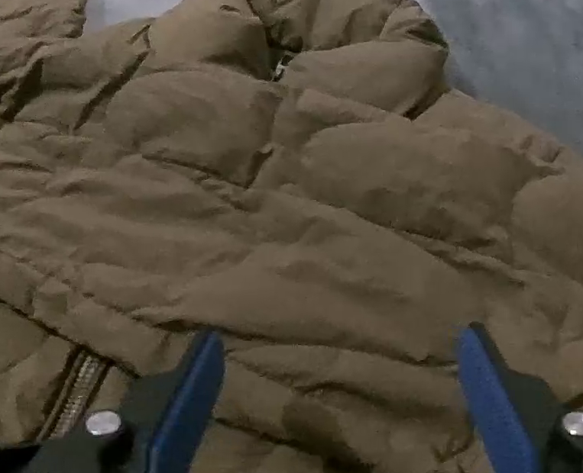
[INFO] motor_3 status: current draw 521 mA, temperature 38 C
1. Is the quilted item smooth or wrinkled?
wrinkled
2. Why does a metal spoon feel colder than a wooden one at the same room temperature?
Metal conducts heat away from your hand faster than wood does.
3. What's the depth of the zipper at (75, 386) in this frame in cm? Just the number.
15.7
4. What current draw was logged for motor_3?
521 mA
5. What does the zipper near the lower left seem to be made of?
Its teeth look like they are made of metal.
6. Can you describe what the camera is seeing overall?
A brown quilted, padded garment fills most of the view, with creases across it and a zipper near the lower left. Two dark gripper fingers reach in from the bottom, and a grey surface shows at the top.
